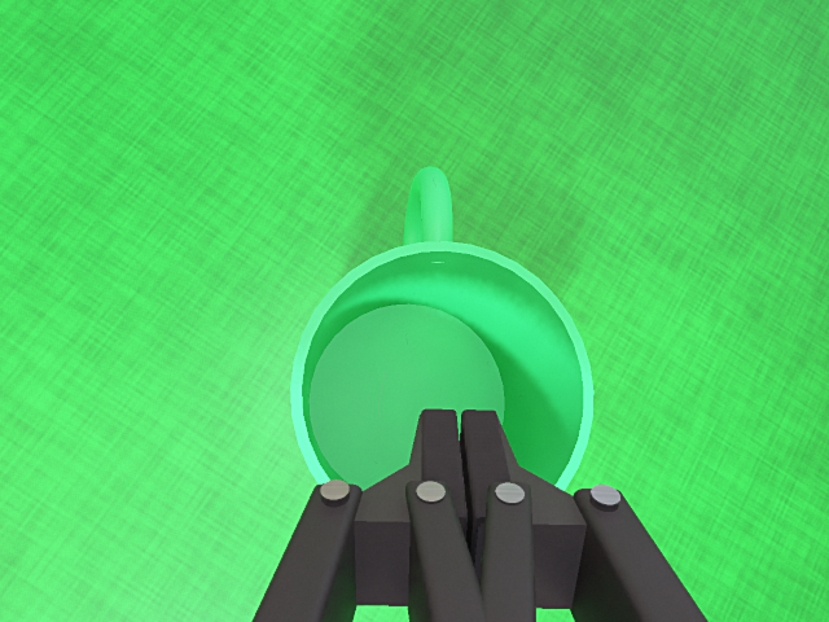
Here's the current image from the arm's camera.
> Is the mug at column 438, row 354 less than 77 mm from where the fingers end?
nope
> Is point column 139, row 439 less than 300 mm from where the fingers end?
yep
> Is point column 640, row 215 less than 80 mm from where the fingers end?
nope
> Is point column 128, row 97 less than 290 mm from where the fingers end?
yep
